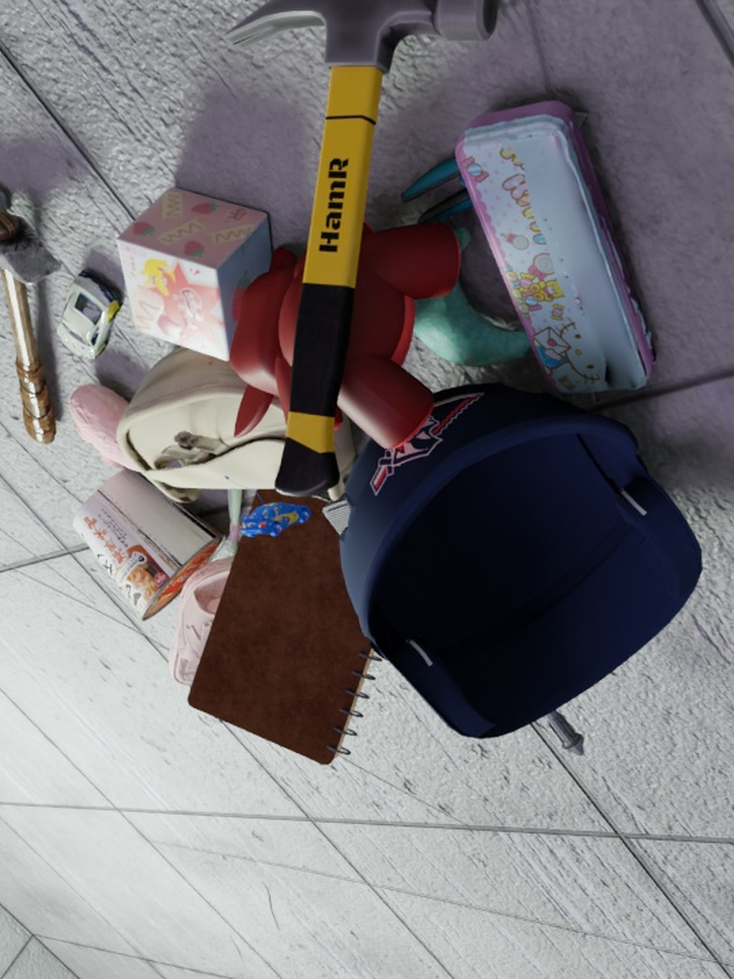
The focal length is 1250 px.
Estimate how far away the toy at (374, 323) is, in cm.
88.4
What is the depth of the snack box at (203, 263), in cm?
98.1
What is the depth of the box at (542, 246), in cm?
80.5
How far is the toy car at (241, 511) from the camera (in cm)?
108.2
